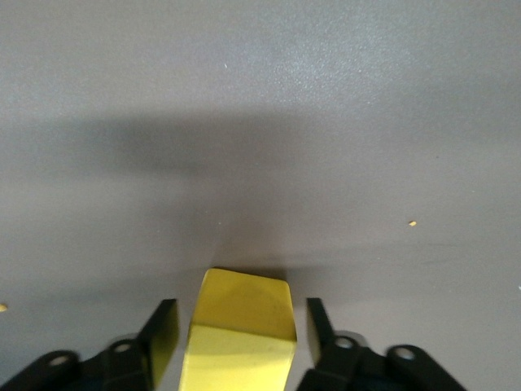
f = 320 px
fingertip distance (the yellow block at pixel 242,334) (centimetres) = 2.9
